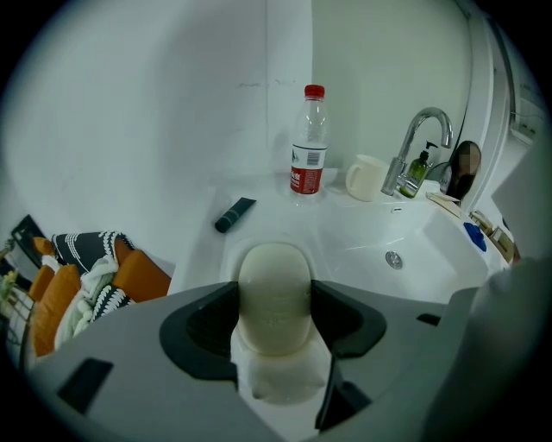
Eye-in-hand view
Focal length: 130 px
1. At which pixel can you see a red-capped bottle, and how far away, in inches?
x=310, y=142, 7.8 inches
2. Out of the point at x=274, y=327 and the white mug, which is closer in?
the point at x=274, y=327
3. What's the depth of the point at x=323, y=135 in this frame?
7.7 inches
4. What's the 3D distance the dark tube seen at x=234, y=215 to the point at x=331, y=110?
19.1 inches
